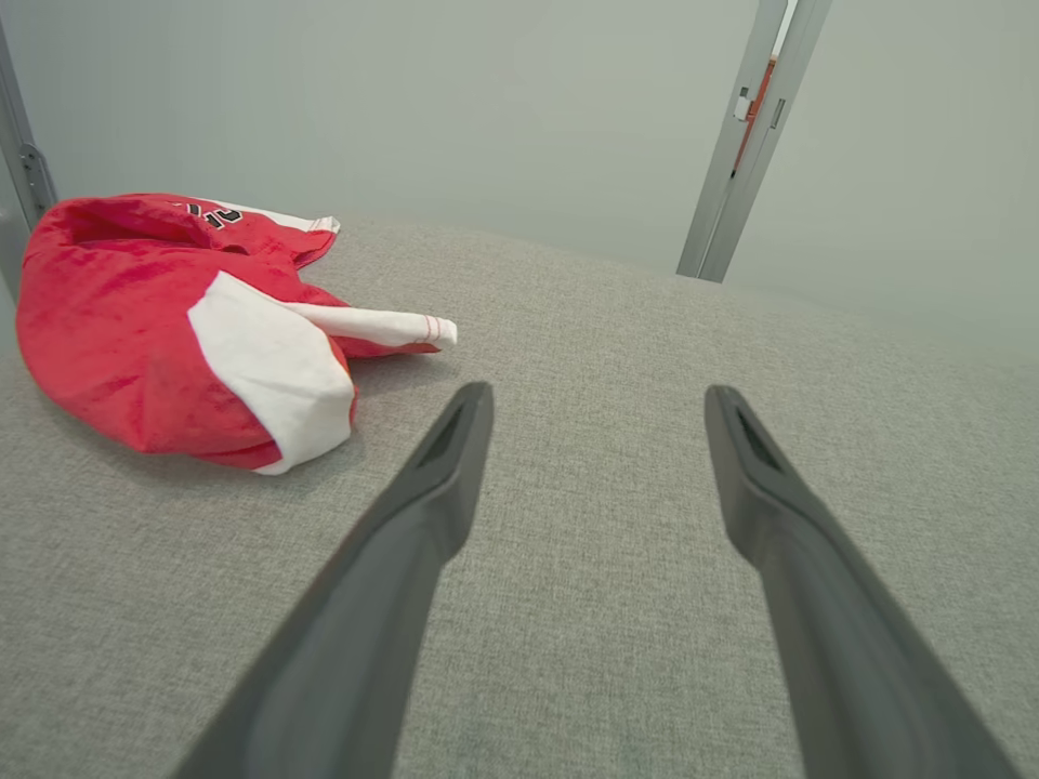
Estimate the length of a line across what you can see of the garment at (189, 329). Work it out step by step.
Physical span: about 16.0 cm
Edge pixels: (19, 304), (371, 356)
Span in pixels = sqrt((371 - 19)^2 + (356 - 304)^2) = 356 px
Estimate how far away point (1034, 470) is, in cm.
30.9
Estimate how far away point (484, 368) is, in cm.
28.9
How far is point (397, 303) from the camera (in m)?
0.330
